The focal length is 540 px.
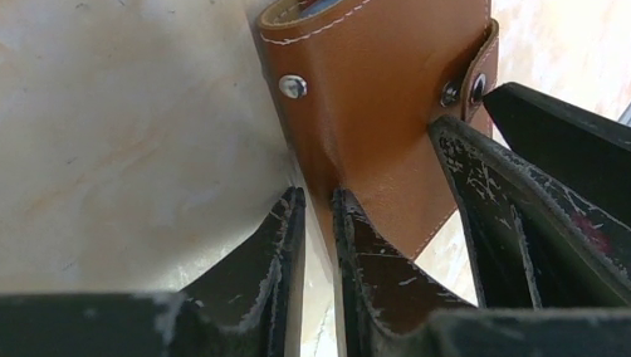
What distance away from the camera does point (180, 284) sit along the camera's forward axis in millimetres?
84

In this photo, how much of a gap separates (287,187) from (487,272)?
2.47 inches

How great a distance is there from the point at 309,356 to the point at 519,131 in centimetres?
10.1

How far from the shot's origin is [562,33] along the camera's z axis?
26.3 centimetres

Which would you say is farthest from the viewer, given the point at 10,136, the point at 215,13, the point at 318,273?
the point at 318,273

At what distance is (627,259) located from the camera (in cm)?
11.2

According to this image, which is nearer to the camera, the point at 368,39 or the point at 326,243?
the point at 368,39

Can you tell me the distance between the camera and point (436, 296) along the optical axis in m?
0.082

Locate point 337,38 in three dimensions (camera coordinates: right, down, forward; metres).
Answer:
(0.005, -0.032, 0.122)

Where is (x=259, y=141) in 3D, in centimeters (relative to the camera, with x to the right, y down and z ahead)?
(-1.4, -0.9, 13.6)

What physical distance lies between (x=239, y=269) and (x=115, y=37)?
49 millimetres

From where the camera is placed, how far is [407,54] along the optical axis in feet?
0.471

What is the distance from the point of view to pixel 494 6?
202 millimetres

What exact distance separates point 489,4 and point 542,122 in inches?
1.58

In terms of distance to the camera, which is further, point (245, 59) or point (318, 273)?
point (318, 273)

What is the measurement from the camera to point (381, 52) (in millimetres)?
136

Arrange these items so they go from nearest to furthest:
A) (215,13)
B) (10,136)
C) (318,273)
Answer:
(10,136) < (215,13) < (318,273)

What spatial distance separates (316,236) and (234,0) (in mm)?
78

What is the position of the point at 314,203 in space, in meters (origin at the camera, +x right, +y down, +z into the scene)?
(0.000, 0.007, 0.154)

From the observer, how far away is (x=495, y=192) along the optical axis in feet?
0.479

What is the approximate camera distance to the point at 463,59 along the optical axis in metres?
0.165

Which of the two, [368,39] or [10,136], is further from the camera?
[368,39]

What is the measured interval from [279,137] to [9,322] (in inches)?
4.34
